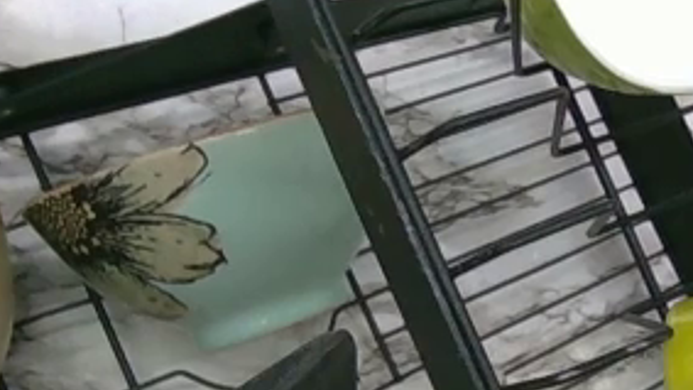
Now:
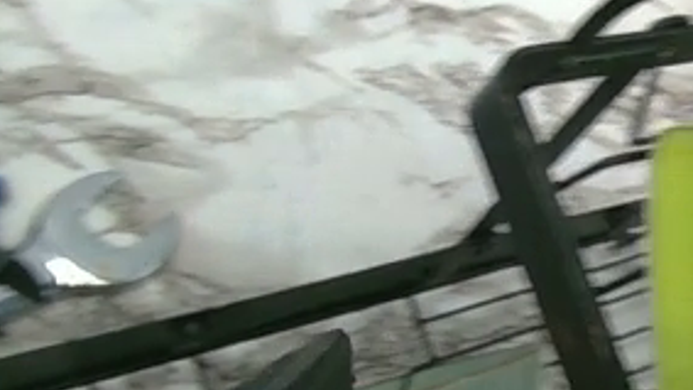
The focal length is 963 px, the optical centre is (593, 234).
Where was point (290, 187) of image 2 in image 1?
out of view
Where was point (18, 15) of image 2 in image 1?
out of view
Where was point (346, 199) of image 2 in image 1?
out of view
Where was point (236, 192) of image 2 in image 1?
out of view
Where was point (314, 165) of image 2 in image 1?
out of view
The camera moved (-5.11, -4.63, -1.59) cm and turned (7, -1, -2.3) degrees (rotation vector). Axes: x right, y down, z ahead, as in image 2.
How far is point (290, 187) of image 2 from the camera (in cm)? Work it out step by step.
Same point in image 1: out of view, so can't triangulate
Depth by eye ≈ 43.1 cm
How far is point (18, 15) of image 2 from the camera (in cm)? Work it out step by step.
Same point in image 1: out of view, so can't triangulate
Depth by eye ≈ 40.1 cm
